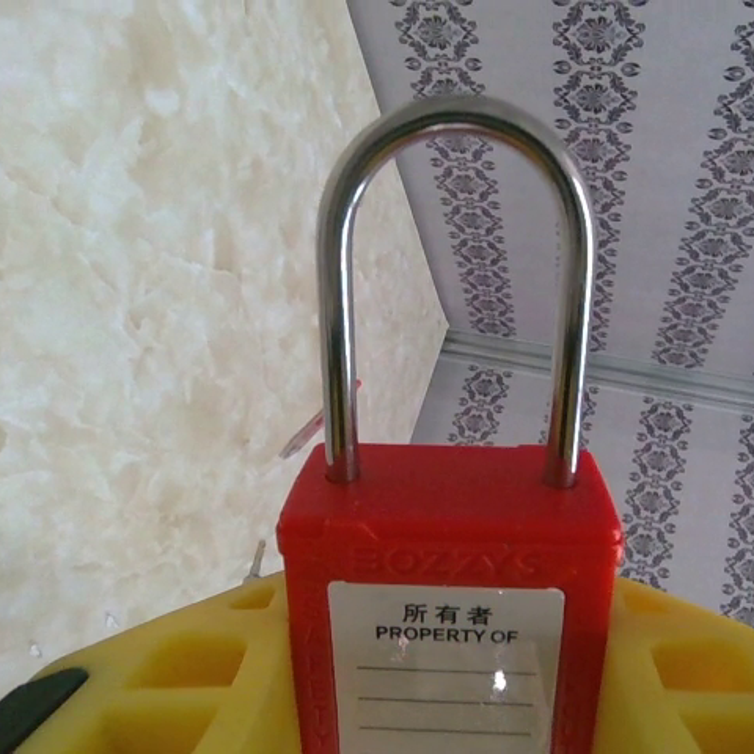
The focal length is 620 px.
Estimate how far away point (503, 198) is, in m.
0.676
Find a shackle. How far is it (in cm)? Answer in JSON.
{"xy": [479, 117], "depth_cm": 7.0}
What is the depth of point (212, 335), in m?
0.419
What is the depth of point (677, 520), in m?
0.823
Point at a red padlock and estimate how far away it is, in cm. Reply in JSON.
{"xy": [448, 569], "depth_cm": 7.2}
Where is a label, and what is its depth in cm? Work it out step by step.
Position in the image: (445, 668)
Opposite edges: (335, 667), (556, 667)
Size in pixels = 556 − 335 = 221 px
Physical size ≈ 2.8 cm
Depth = focal length × physical size / size in pixels = 620 × 2.8 / 221 = 7.9 cm
